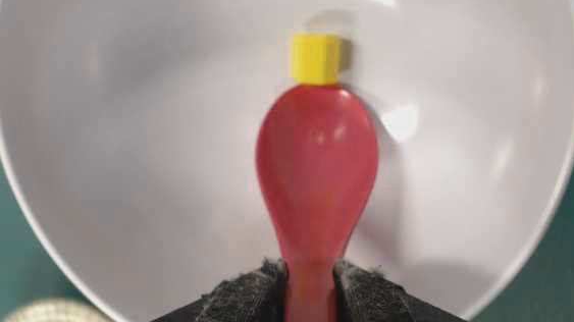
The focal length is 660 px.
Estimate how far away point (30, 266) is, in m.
0.26
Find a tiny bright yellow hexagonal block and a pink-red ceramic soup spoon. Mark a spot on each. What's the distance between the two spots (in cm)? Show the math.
Tiny bright yellow hexagonal block: pixel (315, 57), depth ≈ 21.1 cm
Pink-red ceramic soup spoon: pixel (317, 191), depth ≈ 18.5 cm
Difference in the image plane ≈ 4.5 cm
Depth difference = 21.1 − 18.5 = 2.6 cm
Distance = √(difference in the image plane² + depth difference²) = √(4.5² + 2.6²) = 5.2 cm
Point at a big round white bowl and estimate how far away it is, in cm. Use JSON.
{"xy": [123, 129], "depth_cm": 20.8}
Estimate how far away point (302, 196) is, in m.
0.18
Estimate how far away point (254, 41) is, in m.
0.22
